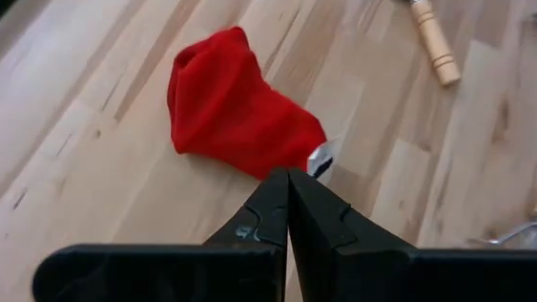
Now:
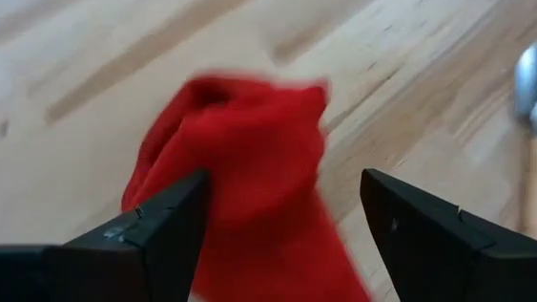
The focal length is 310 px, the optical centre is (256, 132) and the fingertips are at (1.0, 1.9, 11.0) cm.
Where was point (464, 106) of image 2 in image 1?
[355, 11]
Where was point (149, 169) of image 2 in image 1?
[174, 109]
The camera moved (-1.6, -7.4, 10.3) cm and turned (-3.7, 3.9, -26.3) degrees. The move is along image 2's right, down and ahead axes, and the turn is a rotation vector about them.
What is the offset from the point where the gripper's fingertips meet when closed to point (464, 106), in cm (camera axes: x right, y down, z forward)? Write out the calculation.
Match in image 1: (355, 11)
Lens distortion: small
With the camera's turn undone = (355, 11) rotated by (3.7, -3.9, 26.3) degrees = (382, 44)
Parallax in x = 382 - 464 = -82 px
Pixels from centre = 382 - 256 = 126 px
Depth = (focal length × move right - pixels from centre × move ahead) / parallax = (310 × (-1.6) - 126 × 10.3) / (-82) = (-496 - 1297.8) / (-82) = -1793.8 / (-82) = 21.9 cm
Right of the camera ≈ 14.9 cm
Down from the camera ≈ -1.9 cm
From the fingertips = (right, down, depth) - fingertips = (14.9, -1.9, 21.9) - (1.0, 1.9, 11.0) = (13.9, -3.8, 10.9) cm
If I closed now, would that point be between the fingertips? no
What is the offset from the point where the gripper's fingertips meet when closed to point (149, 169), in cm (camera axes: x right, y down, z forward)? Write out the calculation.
Match in image 1: (174, 109)
Lens distortion: small
With the camera's turn undone = (174, 109) rotated by (3.7, -3.9, 26.3) degrees = (175, 49)
Parallax in y = 49 - 169 = -120 px
Pixels from centre = 49 - 132 = -83 px
Depth = (focal length × move down - pixels from centre × move ahead) / parallax = (310 × (-7.4) - (-83) × 10.3) / (-120) = (-2294 - (-854.9)) / (-120) = -1439.1 / (-120) = 12.0 cm
Right of the camera = (x - centre x) × depth / focal length = (149 - 256) × 12.0 / 310 = -4.1 cm
Down from the camera = (y - centre y) × depth / focal length = (169 - 132) × 12.0 / 310 = 1.4 cm
From the fingertips = (right, down, depth) - fingertips = (-4.1, 1.4, 12.0) - (1.0, 1.9, 11.0) = (-5.1, -0.5, 1.0) cm
If I closed now, would that point be between the fingertips? no
